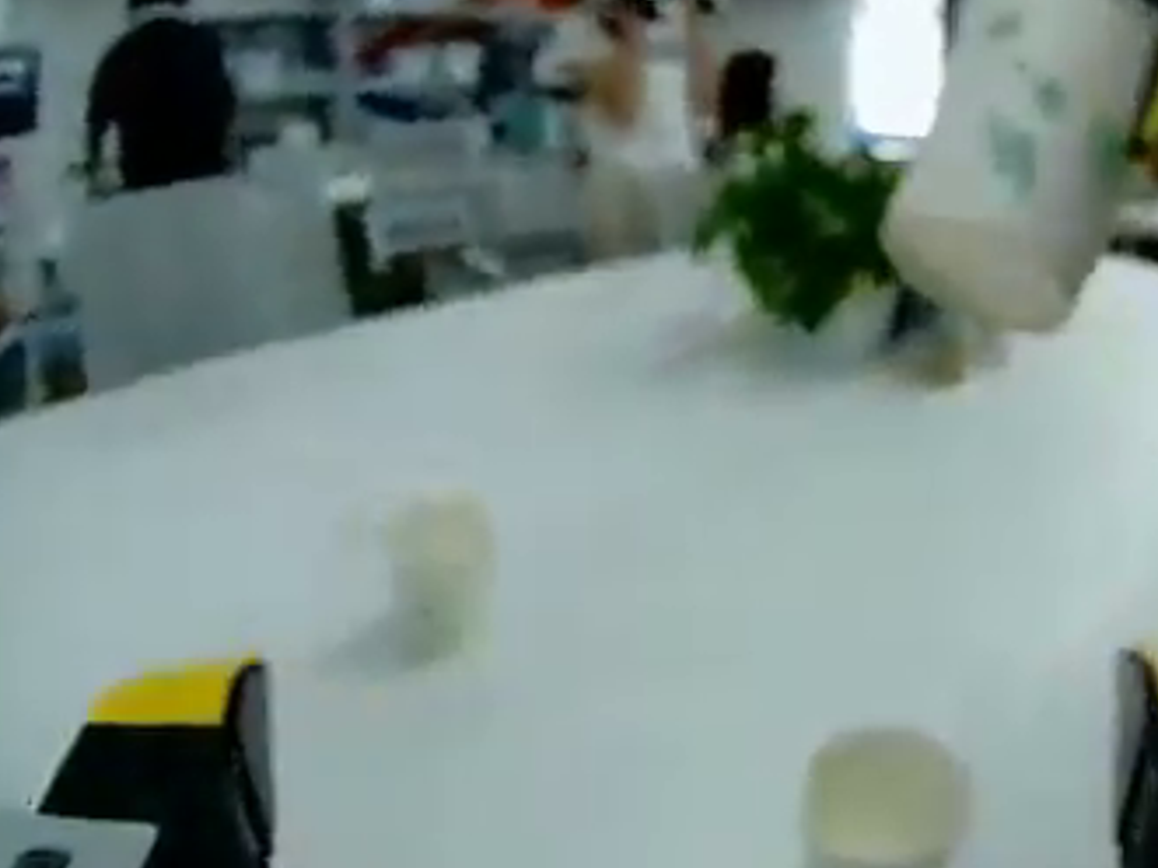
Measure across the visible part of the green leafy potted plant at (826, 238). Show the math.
True span ≈ 25.0 cm
Edge pixels: (725, 179), (894, 278)
Span in the image = √((894 − 725)² + (278 − 179)²) = 196 px
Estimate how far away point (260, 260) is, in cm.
104.6
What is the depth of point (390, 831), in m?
0.312
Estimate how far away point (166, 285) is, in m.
0.930
